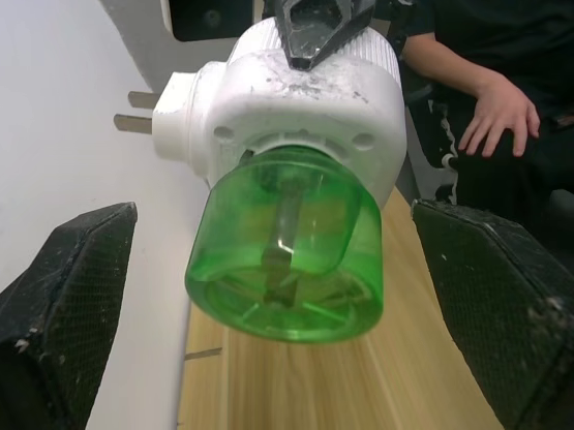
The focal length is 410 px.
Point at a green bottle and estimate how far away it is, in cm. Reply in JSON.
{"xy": [303, 262], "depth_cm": 8.2}
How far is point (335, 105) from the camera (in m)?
0.090
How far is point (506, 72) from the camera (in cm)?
92.1
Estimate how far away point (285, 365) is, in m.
0.372
